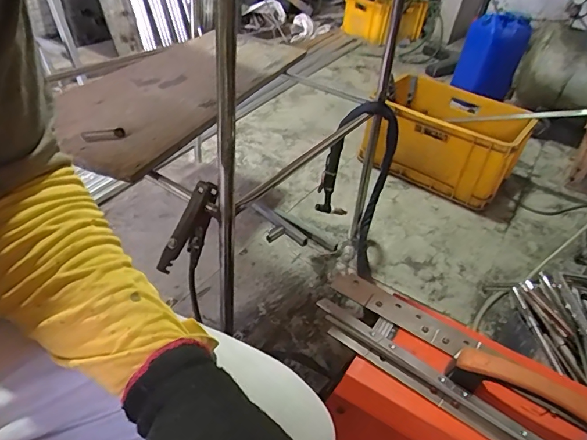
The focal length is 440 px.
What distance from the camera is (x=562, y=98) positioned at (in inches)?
74.61

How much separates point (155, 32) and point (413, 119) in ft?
5.083

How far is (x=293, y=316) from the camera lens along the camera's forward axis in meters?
1.093

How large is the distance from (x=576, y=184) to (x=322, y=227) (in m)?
1.034

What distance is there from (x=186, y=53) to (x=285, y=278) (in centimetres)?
62.5

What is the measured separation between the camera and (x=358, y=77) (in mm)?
2722

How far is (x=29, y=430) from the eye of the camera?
0.286 meters

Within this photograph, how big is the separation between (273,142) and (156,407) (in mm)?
1696

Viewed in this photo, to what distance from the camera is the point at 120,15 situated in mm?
2278

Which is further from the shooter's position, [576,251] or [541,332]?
[576,251]

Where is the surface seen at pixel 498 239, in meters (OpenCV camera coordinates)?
(0.670, 0.063, 1.421)

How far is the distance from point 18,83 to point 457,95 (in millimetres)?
1744

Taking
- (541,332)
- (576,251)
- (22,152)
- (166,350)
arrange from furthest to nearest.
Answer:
(576,251), (541,332), (22,152), (166,350)

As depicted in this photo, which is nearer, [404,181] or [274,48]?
[274,48]

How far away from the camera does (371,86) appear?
2.520m

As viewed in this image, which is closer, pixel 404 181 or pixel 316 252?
pixel 316 252

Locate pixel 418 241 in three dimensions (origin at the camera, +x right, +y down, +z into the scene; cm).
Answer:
(39.6, 6.7, 137.7)

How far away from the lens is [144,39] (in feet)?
7.641

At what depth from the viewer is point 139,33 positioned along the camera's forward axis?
91.21 inches

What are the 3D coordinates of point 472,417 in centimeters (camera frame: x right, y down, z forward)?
(20.9, 23.0, 50.7)

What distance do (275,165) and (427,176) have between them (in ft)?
1.882

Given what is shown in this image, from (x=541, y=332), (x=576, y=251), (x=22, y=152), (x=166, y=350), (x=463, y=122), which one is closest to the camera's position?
(x=166, y=350)

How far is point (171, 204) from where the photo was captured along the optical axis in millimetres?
1397
